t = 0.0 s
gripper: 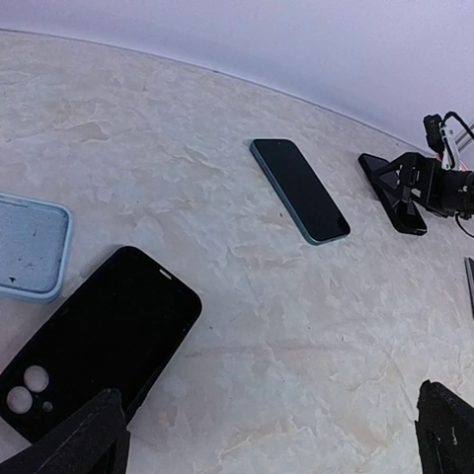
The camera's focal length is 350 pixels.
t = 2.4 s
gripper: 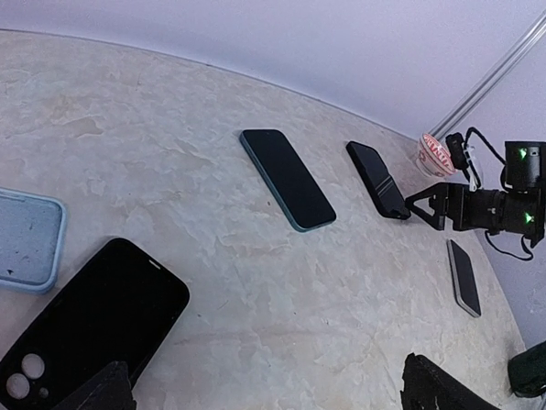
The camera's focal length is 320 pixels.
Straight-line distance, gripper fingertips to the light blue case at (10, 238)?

21.2 centimeters.

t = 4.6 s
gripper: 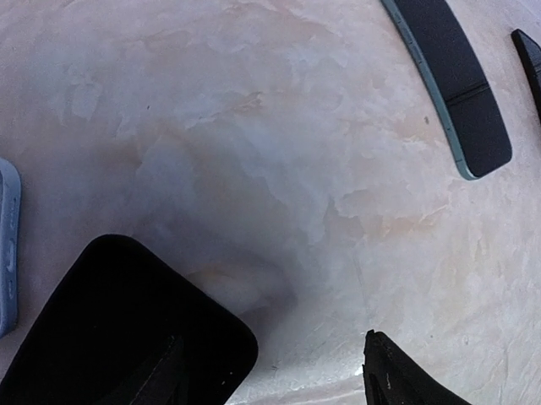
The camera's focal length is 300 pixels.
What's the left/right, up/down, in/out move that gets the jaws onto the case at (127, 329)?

Left 5.4 centimeters, then up 0.4 centimeters, then forward 0.2 centimeters.

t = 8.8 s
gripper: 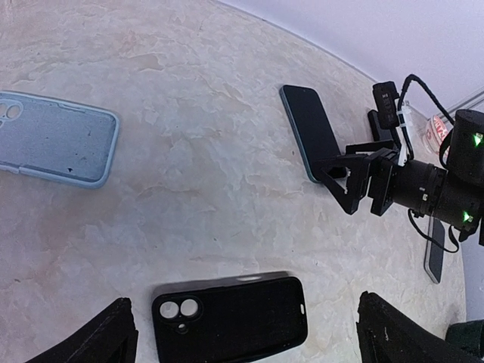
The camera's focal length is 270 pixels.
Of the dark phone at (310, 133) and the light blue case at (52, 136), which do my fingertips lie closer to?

The light blue case.

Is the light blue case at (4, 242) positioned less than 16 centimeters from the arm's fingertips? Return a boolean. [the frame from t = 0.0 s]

False

